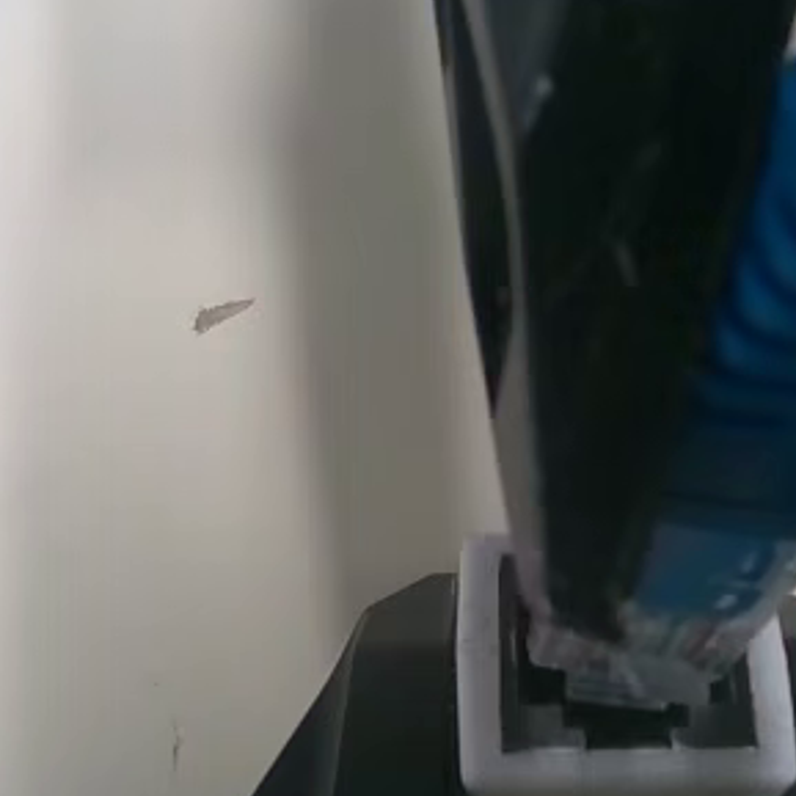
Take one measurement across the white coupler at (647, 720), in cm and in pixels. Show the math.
Actual span: about 2.1 cm
Edge pixels: (458, 720), (791, 720)
Span in pixels = 791 - 458 = 333 px
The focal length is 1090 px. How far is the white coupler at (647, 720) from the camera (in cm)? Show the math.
Depth = focal length * actual span / span in pixels = 1090 * 2.1 / 333 = 6.9 cm
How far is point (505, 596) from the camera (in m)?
0.074
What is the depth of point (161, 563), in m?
0.113
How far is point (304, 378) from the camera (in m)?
0.122
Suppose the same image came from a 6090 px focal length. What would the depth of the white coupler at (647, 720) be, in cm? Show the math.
Depth = focal length * actual span / span in pixels = 6090 * 2.1 / 333 = 38.4 cm
